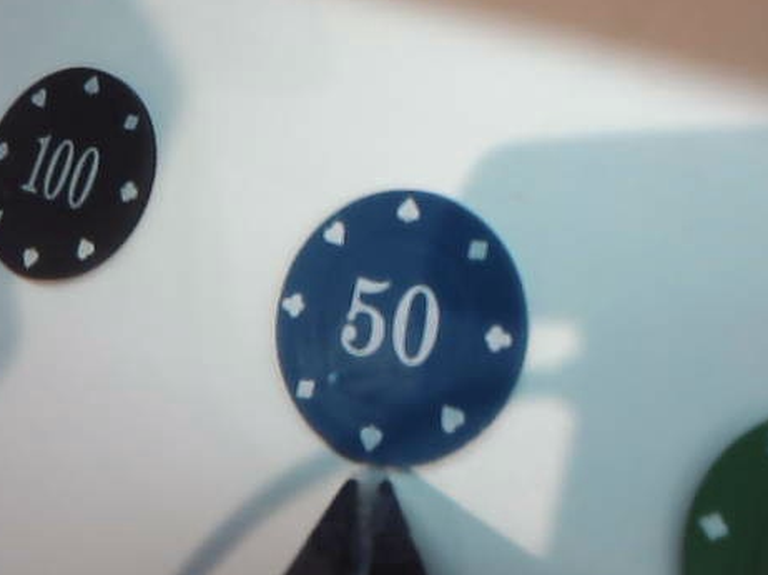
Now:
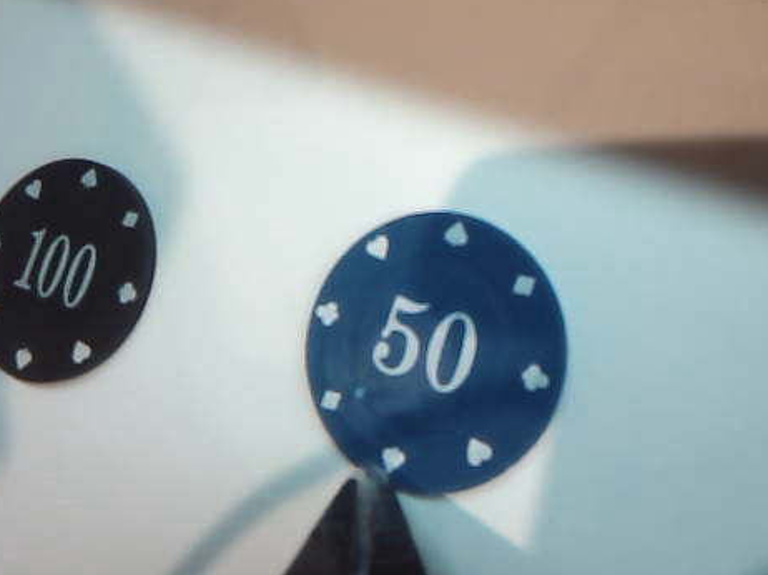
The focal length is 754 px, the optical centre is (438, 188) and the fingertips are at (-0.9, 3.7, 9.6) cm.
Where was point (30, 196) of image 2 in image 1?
[36, 105]
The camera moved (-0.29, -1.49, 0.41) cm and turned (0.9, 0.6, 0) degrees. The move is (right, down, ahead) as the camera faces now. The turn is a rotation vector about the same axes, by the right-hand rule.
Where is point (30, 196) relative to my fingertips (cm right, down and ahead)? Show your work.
Same point in image 1: (36, 105)
Lens distortion: small
Without the rotation = (36, 105) rotated by (-0.9, -0.6, 0) degrees = (26, 117)
Parallax in y = 117 - 196 = -79 px
Pixels from centre = 117 - 188 = -71 px
Depth = (focal length * move down - pixels from centre * move ahead) / parallax = (754 * (-1.49) - (-71) * 0.41) / (-79) = (-1123.46 - (-29.11)) / (-79) = -1094.35 / (-79) = 13.9 cm
Right of the camera = (x - centre x) * depth / focal length = (30 - 438) * 13.9 / 754 = -7.5 cm
Down from the camera = (y - centre y) * depth / focal length = (196 - 188) * 13.9 / 754 = 0.1 cm
From the fingertips = (right, down, depth) - fingertips = (-7.5, 0.1, 13.9) - (-0.9, 3.7, 9.6) = (-6.6, -3.6, 4.3) cm
Would the fingertips close on that exact spot? no
